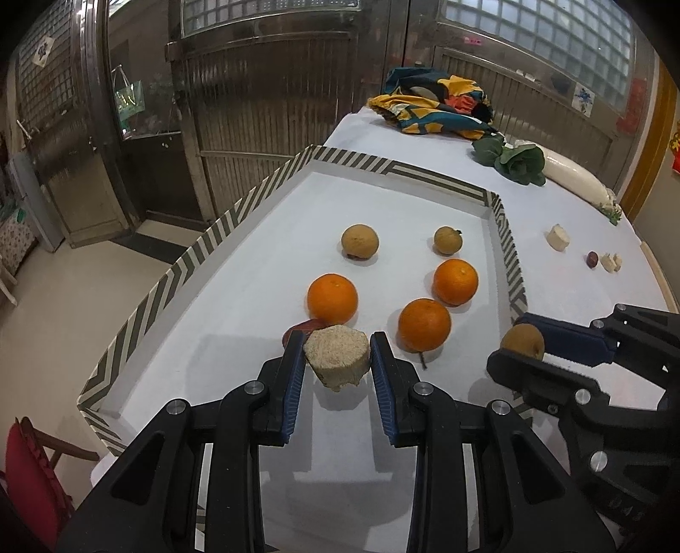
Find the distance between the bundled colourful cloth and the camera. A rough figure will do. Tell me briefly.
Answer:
Close to 43 cm.
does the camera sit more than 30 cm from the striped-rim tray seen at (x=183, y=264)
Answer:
No.
